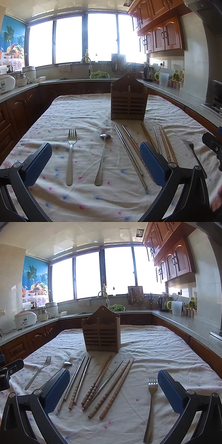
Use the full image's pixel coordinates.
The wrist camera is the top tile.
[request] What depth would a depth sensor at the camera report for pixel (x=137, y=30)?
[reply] approximately 145 centimetres
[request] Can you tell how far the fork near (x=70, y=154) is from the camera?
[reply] approximately 23 centimetres
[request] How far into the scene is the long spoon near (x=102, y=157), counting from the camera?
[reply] approximately 24 centimetres
